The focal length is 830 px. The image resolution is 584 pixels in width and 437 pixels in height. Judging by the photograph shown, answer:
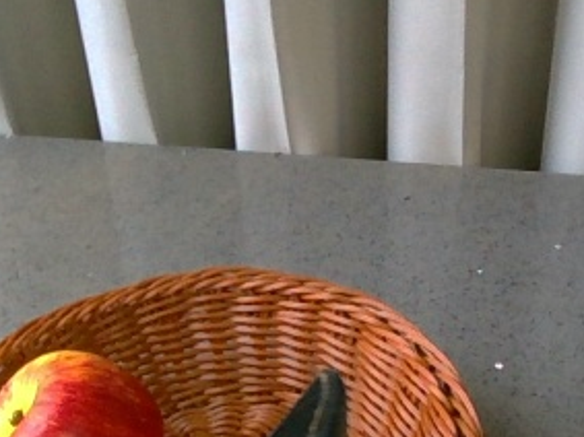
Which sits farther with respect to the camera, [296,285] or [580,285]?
[580,285]

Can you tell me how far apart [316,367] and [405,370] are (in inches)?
2.46

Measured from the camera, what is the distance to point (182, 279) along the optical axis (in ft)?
1.43

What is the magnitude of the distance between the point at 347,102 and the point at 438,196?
0.12 meters

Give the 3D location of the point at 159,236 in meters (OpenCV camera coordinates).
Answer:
(-0.093, 0.013, 0.612)

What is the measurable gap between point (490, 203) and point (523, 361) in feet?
0.61

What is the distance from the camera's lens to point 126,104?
71.9cm

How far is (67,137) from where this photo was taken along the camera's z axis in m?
0.79

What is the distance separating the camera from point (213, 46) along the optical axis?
713 mm

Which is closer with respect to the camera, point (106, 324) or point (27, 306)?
point (106, 324)

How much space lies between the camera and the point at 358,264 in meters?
0.56

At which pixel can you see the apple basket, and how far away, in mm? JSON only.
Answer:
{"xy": [446, 421], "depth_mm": 331}

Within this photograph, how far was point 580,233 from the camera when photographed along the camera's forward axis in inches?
22.95

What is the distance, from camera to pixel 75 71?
755 mm

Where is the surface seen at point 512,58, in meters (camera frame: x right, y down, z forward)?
(0.178, -0.128, 0.644)

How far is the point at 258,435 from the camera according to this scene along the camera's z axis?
0.41 metres

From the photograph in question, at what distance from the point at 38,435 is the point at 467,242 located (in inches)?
13.54

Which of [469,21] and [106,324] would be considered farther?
[469,21]
